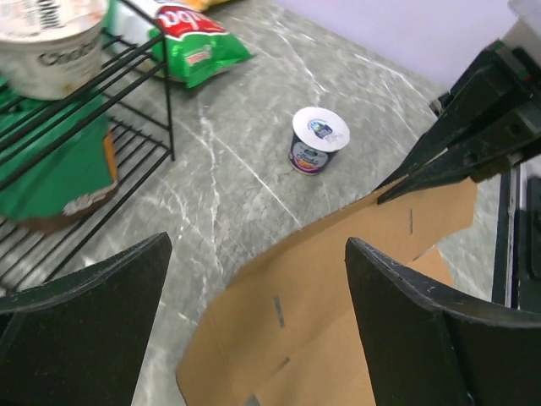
Operator: How much lateral travel brings the tool tip in line with the cardboard near 307,365?
1: right 3.9 cm
2: left 3.9 cm
Robot: 1
Operator: how much further does the gripper need to advance to be level with the yogurt cup near 319,131
1: 24.5 cm
2: 35.1 cm
3: 50.2 cm
Robot: 1
Operator: I need to line up with the yogurt cup near 319,131. How far sideways?
1: left 6.4 cm
2: right 6.4 cm
Robot: 2
